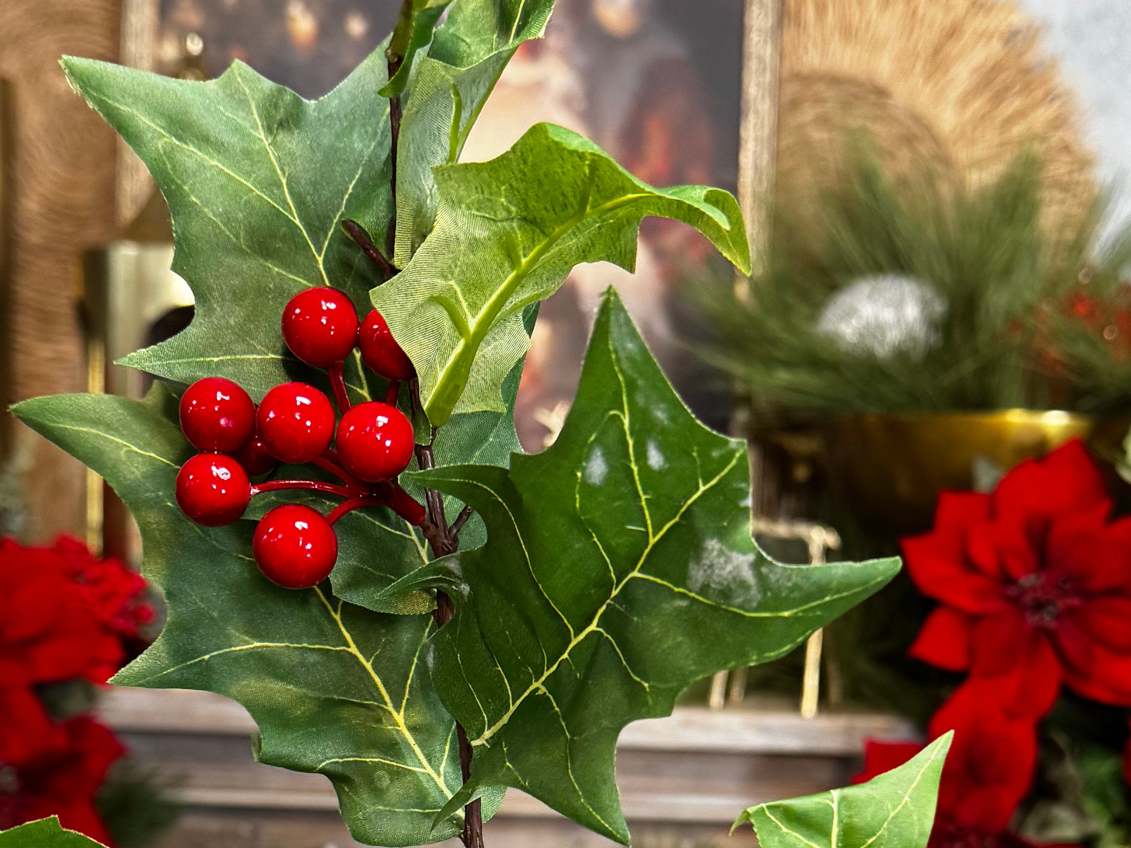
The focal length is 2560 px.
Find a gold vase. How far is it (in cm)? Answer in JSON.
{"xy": [941, 457], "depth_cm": 162.3}
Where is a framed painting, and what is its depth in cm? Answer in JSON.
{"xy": [604, 67], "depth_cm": 183.7}
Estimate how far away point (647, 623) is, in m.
0.891
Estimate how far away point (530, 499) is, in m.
0.881
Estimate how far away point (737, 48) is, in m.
1.841
